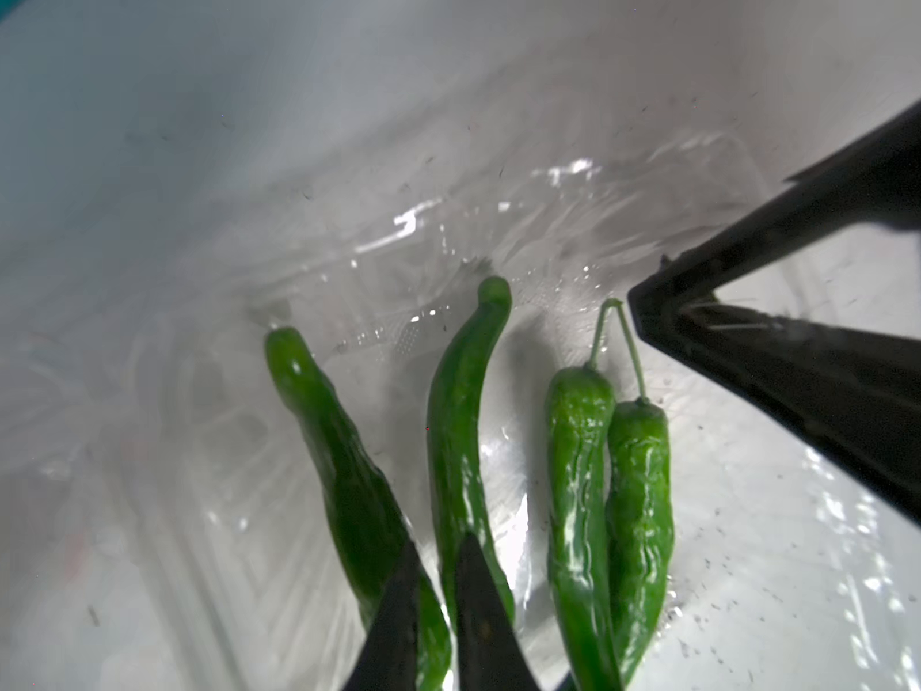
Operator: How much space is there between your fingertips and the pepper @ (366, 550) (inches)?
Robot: roughly 0.7 in
